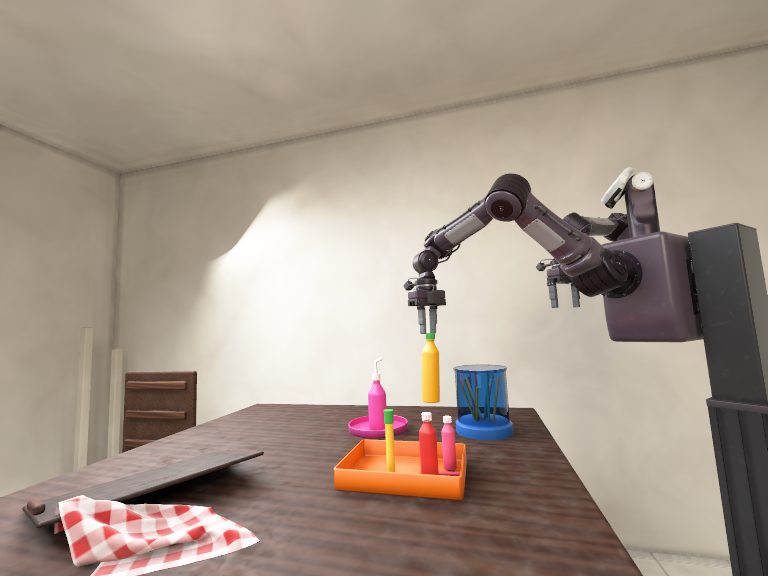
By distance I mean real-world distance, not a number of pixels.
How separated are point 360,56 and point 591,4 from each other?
1017 millimetres

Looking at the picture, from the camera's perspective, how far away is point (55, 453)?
2.242m

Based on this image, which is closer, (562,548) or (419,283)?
(562,548)

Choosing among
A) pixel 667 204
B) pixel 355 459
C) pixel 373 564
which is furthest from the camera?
pixel 667 204

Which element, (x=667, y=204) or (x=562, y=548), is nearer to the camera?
(x=562, y=548)

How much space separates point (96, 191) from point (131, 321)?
3.303ft

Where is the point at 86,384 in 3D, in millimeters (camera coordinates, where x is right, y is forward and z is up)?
(-1857, 2173, -602)

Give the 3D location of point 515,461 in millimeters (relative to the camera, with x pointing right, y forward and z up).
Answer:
(357, 944, -471)

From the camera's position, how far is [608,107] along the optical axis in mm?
1891

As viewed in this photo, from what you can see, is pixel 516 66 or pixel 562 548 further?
pixel 516 66

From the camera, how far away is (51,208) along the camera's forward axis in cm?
231.8

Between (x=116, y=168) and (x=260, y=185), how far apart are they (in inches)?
49.64

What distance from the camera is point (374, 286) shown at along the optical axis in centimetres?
214.1

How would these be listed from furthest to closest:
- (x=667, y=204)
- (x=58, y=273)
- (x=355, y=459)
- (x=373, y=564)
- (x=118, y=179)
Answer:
(x=118, y=179) → (x=58, y=273) → (x=667, y=204) → (x=355, y=459) → (x=373, y=564)

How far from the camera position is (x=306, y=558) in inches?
22.86

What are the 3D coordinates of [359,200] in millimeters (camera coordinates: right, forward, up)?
(-156, 2223, 559)

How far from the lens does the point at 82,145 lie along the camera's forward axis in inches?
92.97

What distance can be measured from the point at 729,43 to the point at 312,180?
231.5 cm

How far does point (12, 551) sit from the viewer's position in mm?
636

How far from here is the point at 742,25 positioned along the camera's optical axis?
1.610 meters

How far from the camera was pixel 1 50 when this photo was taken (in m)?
1.568

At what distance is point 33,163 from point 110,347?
4.334 feet

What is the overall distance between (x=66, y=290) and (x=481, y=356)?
2.761m
